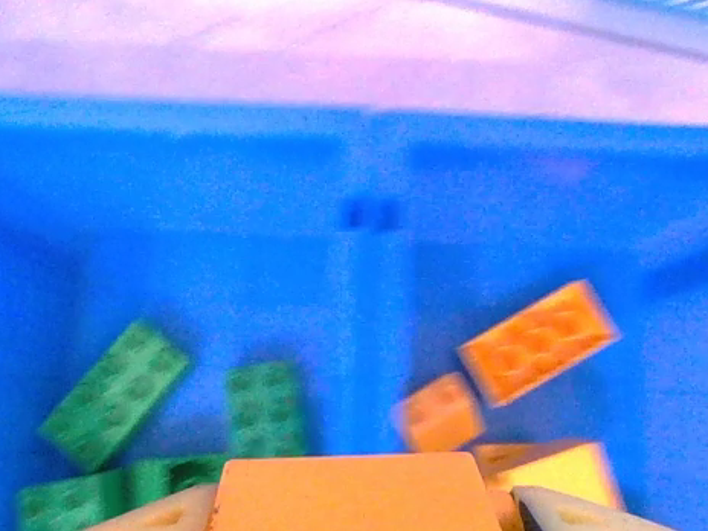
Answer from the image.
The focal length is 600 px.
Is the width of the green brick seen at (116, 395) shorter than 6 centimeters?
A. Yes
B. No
A
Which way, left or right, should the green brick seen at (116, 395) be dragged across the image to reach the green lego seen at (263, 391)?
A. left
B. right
B
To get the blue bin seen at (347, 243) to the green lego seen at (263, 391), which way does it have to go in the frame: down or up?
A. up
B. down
B
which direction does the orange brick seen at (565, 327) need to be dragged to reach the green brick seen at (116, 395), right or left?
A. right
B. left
B
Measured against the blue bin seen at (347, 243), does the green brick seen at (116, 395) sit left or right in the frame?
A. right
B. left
B
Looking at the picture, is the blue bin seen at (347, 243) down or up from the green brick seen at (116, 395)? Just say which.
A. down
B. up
B
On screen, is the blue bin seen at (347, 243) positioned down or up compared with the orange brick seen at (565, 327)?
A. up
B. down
A
